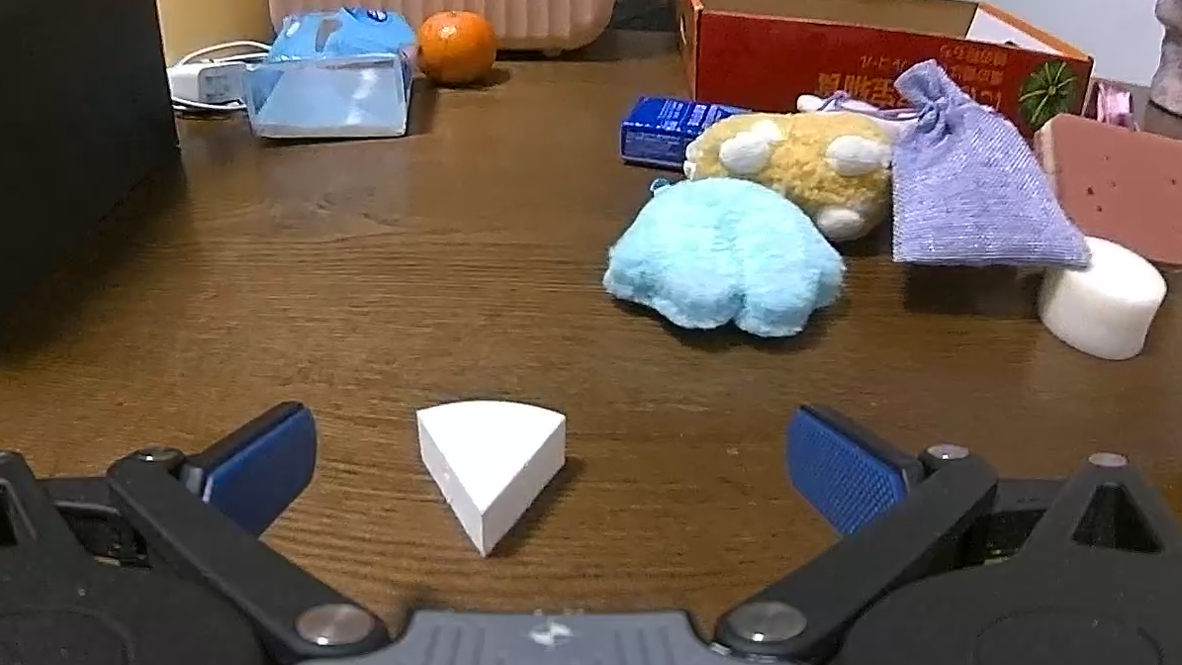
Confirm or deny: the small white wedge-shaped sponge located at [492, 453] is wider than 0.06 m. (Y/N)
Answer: N.
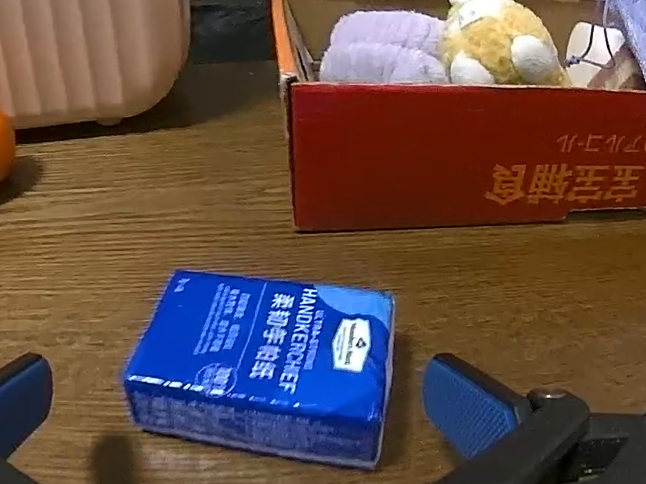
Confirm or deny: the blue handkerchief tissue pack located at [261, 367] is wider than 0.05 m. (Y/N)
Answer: Y.
